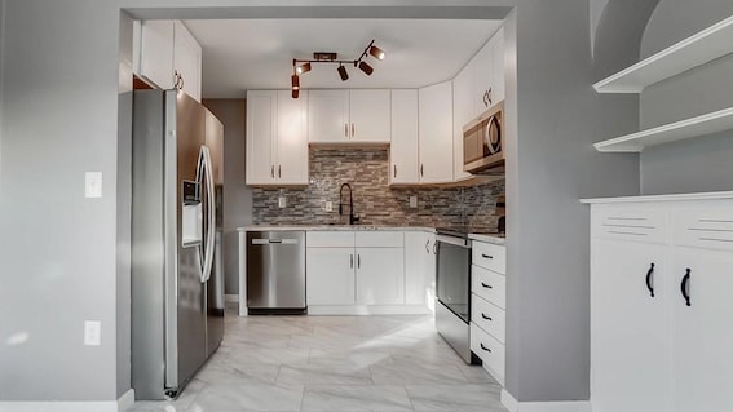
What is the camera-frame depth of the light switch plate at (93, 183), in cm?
226.0
